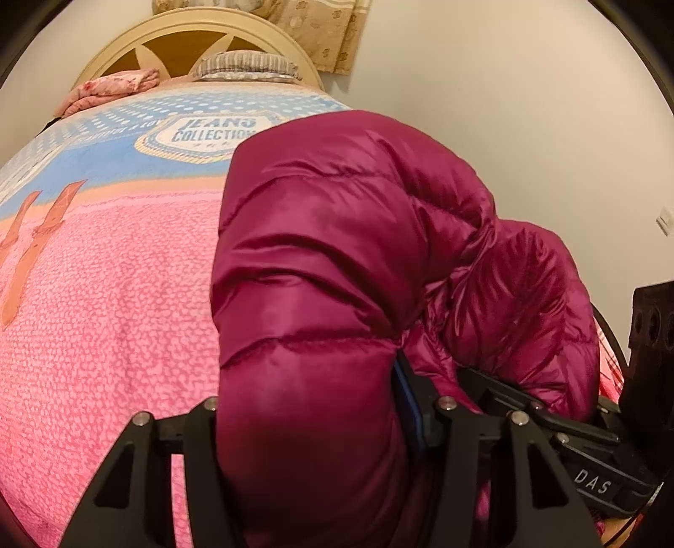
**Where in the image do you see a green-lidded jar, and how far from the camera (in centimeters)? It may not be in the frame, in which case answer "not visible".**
not visible

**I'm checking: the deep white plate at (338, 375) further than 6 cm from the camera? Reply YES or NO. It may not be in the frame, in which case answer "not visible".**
not visible

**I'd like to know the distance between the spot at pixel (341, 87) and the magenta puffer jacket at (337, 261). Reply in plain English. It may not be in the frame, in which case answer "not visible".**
From the spot at pixel (341, 87) to the magenta puffer jacket at (337, 261) it is 204.6 cm.

